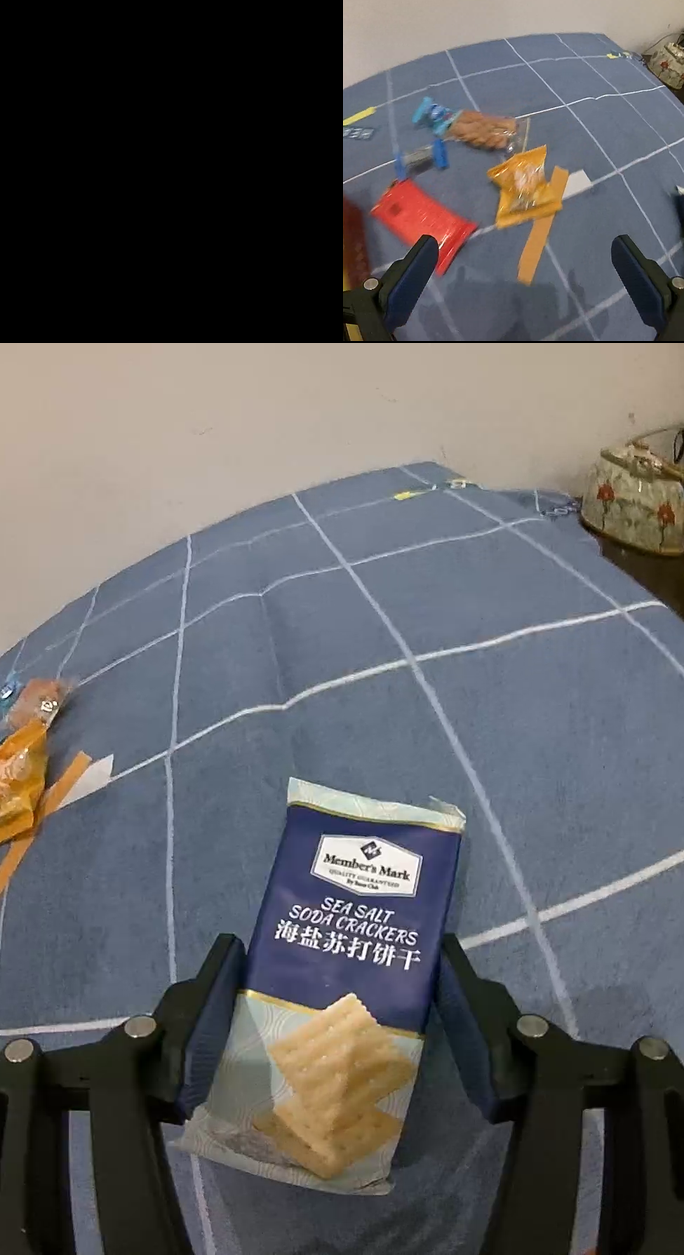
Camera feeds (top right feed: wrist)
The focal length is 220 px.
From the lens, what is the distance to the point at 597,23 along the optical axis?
0.458 m

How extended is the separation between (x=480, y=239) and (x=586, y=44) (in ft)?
1.561

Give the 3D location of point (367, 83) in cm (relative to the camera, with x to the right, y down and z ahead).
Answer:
(-28.6, -17.0, 33.4)

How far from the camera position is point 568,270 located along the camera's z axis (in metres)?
0.196

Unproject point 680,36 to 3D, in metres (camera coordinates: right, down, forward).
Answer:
(0.650, -0.540, 0.559)

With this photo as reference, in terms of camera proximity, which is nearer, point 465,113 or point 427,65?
point 465,113

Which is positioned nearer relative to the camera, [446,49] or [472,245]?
[472,245]

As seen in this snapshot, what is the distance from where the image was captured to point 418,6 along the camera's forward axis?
0.284 meters

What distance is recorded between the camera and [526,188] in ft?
0.702

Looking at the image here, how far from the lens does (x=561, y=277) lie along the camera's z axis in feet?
0.630

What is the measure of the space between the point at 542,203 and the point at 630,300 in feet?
0.469

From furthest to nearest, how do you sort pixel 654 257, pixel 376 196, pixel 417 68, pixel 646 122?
pixel 417 68, pixel 646 122, pixel 376 196, pixel 654 257

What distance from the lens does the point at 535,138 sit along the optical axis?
0.277 m

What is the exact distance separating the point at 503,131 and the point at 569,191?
0.103 m

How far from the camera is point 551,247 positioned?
8.18 inches

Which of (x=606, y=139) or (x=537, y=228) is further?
(x=606, y=139)

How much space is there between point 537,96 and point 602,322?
309mm

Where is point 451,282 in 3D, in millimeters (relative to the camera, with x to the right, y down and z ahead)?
(-59, 105, 183)

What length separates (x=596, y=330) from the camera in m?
0.161

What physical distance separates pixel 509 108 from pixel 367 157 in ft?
0.694

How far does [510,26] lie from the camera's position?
0.399 metres

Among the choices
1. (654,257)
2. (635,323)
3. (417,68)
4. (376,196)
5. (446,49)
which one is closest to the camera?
(635,323)

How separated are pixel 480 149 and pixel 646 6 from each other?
0.661 metres
